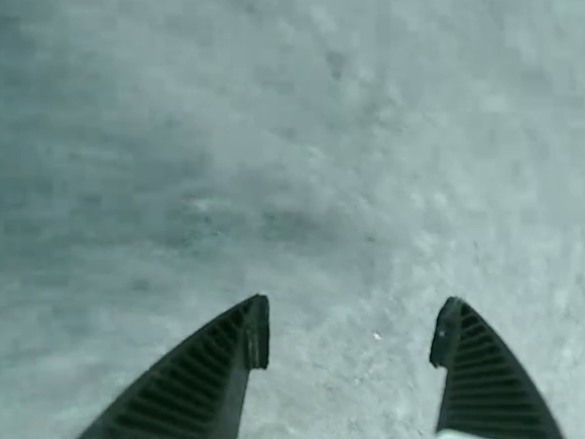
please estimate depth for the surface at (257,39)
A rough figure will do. 14cm
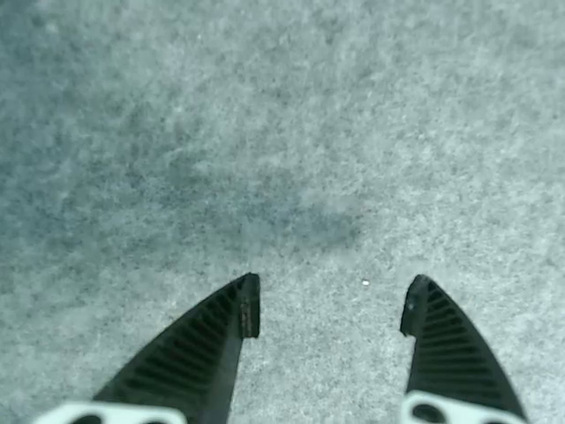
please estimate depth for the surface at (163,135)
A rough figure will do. 13cm
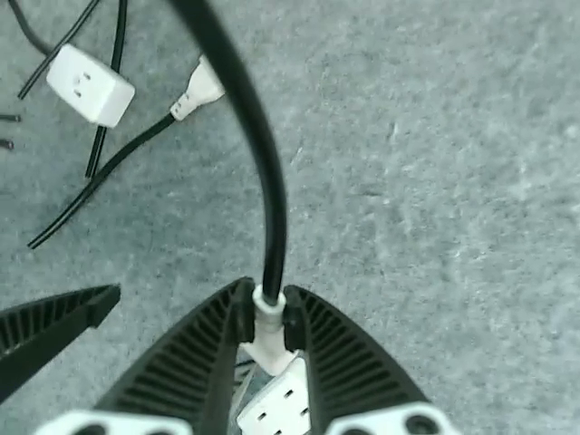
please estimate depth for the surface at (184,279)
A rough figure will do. 25cm
